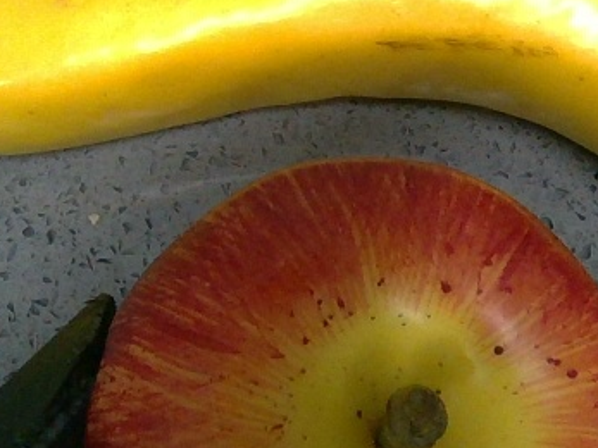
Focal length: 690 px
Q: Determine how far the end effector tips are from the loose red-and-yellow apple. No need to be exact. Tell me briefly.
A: Estimated at 0.03 metres.
